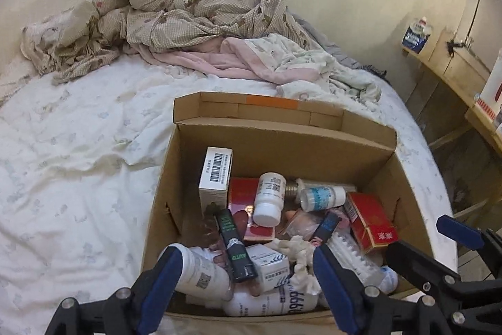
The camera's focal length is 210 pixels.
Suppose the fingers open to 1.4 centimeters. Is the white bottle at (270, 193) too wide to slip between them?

Yes.

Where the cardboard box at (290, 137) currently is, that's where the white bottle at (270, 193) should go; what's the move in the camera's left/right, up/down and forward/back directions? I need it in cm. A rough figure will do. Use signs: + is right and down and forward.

+2, -6, +0

